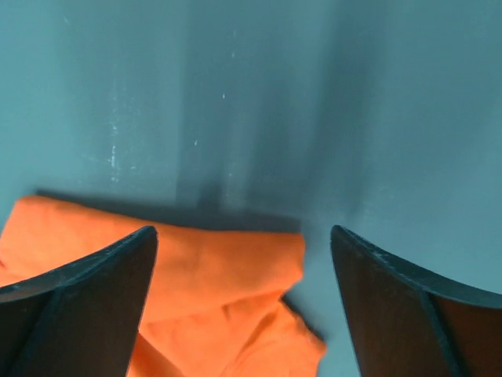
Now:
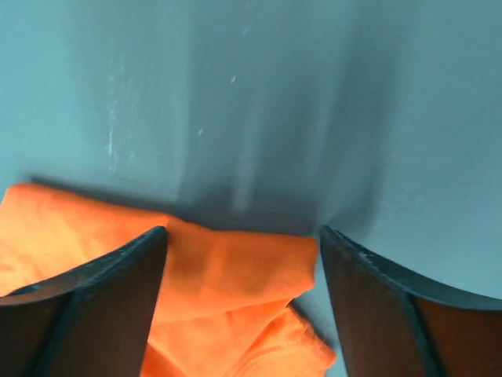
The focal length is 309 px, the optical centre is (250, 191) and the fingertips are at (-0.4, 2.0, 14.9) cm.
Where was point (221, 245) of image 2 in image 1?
[218, 245]
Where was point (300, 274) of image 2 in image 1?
[290, 268]
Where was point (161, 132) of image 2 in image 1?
[160, 144]
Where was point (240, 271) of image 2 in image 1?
[235, 267]
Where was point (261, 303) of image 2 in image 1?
[255, 298]
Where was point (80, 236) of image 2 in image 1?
[84, 242]
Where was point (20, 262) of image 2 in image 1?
[27, 269]
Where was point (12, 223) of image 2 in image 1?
[18, 234]
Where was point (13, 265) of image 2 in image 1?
[21, 273]
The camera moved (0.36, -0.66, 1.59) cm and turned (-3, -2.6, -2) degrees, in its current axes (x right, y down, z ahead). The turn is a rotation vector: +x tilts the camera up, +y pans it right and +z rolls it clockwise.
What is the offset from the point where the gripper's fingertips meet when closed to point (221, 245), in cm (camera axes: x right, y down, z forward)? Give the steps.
In image 1: (218, 245)
Lens distortion: small
Corrected for the turn = (218, 245) rotated by (3, 2.6, 2) degrees = (231, 227)
Shift in y = 227 - 245 = -18 px
Pixels from centre = 227 - 191 = 36 px
Depth = (focal length · move down - pixels from centre · move ahead) / shift = (309 · (-0.66) - 36 · 1.59) / (-18) = (-203.94 - 57.24) / (-18) = -261.18 / (-18) = 14.5 cm
Right of the camera = (x - centre x) · depth / focal length = (221 - 250) · 14.5 / 309 = -1.4 cm
Down from the camera = (y - centre y) · depth / focal length = (245 - 191) · 14.5 / 309 = 2.5 cm
Offset = (right, down, depth) - fingertips = (-1.4, 2.5, 14.5) - (-0.4, 2.0, 14.9) = (-1.0, 0.5, -0.4) cm
Between the fingers? yes
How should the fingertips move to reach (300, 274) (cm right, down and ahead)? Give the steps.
In image 1: (290, 268)
Lens distortion: small
Corrected for the turn = (290, 268) rotated by (3, 2.6, 2) degrees = (301, 253)
Shift in y = 253 - 274 = -21 px
Pixels from centre = 253 - 191 = 62 px
Depth = (focal length · move down - pixels from centre · move ahead) / shift = (309 · (-0.66) - 62 · 1.59) / (-21) = (-203.94 - 98.58) / (-21) = -302.52 / (-21) = 14.4 cm
Right of the camera = (x - centre x) · depth / focal length = (300 - 250) · 14.4 / 309 = 2.3 cm
Down from the camera = (y - centre y) · depth / focal length = (274 - 191) · 14.4 / 309 = 3.9 cm
Offset = (right, down, depth) - fingertips = (2.3, 3.9, 14.4) - (-0.4, 2.0, 14.9) = (2.7, 1.9, -0.5) cm
Between the fingers? maybe
